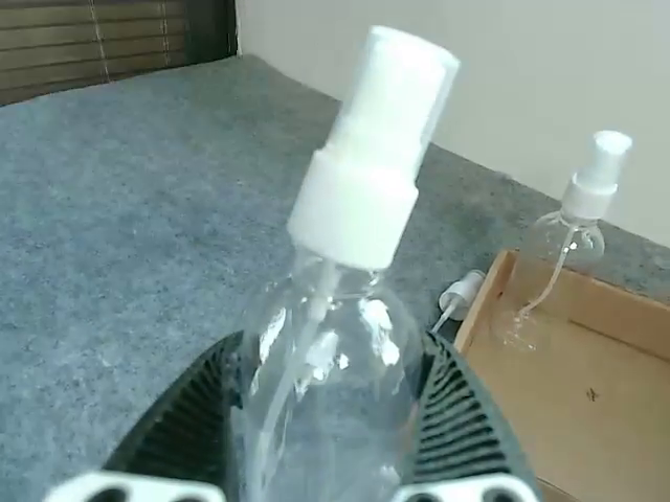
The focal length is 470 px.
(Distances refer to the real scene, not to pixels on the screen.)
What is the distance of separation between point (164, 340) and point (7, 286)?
126 mm

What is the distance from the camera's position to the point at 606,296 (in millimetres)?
312

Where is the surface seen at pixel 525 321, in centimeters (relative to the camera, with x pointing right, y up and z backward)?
(12.4, -4.9, -32.9)

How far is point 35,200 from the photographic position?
15.95 inches

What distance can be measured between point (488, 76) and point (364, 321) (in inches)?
16.80

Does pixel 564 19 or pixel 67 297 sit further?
pixel 564 19

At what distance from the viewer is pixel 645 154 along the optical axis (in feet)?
1.293

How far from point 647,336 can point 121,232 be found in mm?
390

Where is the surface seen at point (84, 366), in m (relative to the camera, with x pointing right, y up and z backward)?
(-0.157, -0.069, -0.283)

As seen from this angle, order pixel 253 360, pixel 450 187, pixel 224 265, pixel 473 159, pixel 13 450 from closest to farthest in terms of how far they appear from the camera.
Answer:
pixel 253 360 < pixel 13 450 < pixel 224 265 < pixel 450 187 < pixel 473 159

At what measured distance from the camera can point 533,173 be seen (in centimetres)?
46.8

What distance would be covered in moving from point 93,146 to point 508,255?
413 mm

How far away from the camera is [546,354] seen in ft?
1.021

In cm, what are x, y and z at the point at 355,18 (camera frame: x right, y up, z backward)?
(1.0, 26.9, -54.6)

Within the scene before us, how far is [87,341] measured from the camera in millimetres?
297

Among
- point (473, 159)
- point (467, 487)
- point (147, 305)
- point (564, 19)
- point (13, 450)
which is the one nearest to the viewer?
point (467, 487)

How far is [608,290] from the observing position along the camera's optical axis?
1.017ft

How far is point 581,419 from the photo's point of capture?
27.5cm

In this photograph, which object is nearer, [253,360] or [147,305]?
[253,360]

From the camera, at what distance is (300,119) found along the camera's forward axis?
558mm

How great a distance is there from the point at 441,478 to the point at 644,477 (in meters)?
0.237

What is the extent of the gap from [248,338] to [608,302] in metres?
0.284

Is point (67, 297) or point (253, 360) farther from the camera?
point (67, 297)
